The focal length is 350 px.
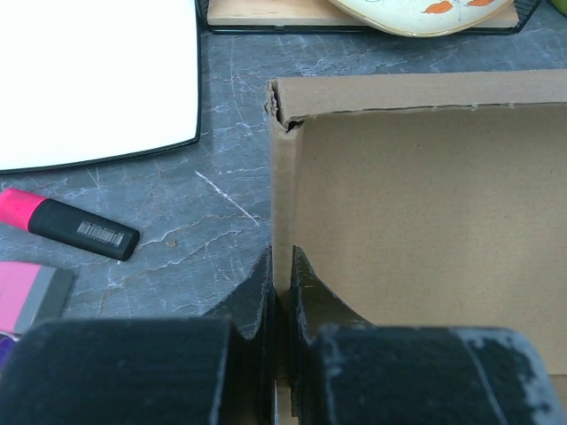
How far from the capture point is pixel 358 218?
166mm

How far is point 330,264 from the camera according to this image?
0.171 m

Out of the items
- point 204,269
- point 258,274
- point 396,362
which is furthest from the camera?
point 204,269

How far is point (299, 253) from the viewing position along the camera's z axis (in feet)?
0.458

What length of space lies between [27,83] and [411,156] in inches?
12.27

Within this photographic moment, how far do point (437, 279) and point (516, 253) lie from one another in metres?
0.044

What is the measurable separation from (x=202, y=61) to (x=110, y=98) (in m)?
0.087

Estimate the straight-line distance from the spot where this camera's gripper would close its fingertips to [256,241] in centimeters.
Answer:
10.3

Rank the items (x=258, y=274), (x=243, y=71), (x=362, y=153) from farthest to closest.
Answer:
(x=243, y=71), (x=362, y=153), (x=258, y=274)

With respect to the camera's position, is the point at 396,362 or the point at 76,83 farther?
the point at 76,83

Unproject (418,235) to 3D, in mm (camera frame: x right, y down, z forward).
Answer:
(64, 11, 171)

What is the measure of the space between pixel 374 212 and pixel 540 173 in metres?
0.083

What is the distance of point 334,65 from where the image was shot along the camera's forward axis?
1.023ft

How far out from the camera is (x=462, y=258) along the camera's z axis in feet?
0.582

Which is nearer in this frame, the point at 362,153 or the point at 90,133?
the point at 362,153

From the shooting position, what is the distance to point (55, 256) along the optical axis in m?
0.246

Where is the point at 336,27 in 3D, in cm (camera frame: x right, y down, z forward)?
(4.5, -17.5, 32.6)

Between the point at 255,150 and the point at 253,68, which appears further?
the point at 253,68

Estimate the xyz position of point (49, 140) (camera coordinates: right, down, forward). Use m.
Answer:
(-0.185, -0.057, 0.266)

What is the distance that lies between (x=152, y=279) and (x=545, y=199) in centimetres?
23.8

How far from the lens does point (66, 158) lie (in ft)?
0.852

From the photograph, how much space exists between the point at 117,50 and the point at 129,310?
22.2 cm

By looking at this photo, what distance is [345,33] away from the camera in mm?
325

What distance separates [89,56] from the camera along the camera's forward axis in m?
0.296

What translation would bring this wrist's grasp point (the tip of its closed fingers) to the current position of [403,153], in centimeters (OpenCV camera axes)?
(5.4, -4.6, 0.9)

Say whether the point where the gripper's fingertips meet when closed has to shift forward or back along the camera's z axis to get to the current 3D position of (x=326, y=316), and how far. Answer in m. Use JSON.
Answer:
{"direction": "back", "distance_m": 0.069}

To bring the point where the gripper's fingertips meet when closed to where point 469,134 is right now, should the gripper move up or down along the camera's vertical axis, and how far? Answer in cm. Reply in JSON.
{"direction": "up", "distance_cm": 5.5}
